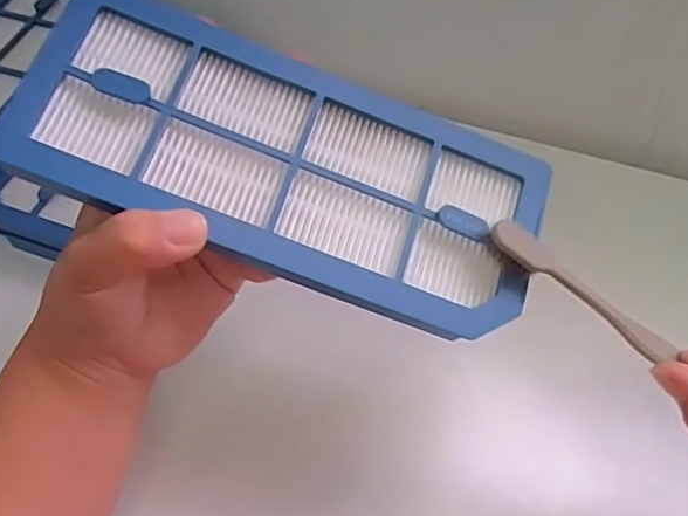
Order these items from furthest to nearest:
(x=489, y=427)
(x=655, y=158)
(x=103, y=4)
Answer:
(x=655, y=158) > (x=489, y=427) > (x=103, y=4)

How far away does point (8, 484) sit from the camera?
0.824ft

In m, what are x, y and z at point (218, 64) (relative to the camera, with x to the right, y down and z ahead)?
(-0.051, -0.078, 0.266)

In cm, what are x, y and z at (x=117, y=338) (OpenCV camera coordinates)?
(-9.0, 3.2, 25.6)

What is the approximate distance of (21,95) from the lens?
23.5 centimetres

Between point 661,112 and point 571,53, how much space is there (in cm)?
7.6

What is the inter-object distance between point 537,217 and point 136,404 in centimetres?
19.0

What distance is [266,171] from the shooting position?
0.851 feet

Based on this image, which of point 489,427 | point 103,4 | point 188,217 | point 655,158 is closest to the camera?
point 188,217

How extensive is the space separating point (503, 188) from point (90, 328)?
0.175 meters

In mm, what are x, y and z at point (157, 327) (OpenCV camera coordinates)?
(-77, 29, 268)

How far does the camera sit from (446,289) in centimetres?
25.8

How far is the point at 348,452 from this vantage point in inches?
14.42

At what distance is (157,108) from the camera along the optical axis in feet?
0.814

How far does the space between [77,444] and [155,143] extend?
127 mm

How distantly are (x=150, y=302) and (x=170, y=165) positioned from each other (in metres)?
0.057

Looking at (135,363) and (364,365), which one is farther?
(364,365)

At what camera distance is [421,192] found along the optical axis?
266 millimetres

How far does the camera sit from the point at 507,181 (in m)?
0.279

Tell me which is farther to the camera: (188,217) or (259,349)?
(259,349)

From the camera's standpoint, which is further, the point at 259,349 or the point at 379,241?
the point at 259,349

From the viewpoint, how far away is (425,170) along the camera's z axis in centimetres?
27.0
